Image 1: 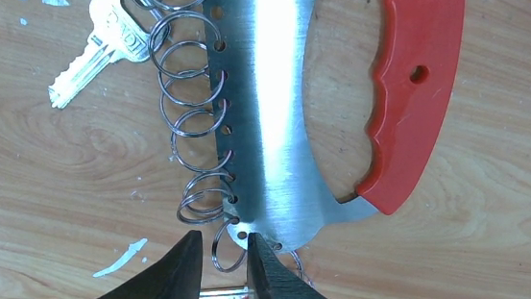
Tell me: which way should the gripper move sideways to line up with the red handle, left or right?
right

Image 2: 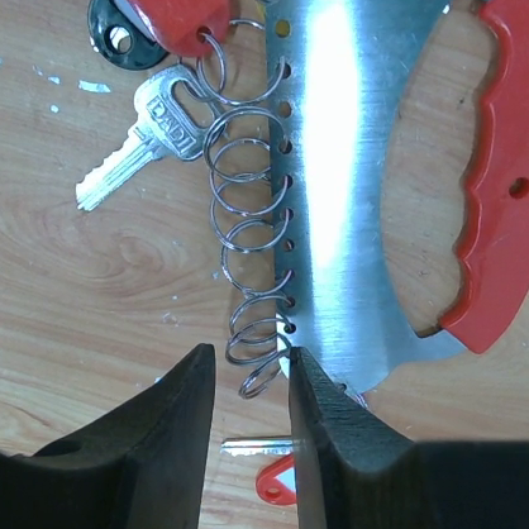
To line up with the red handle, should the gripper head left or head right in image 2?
right

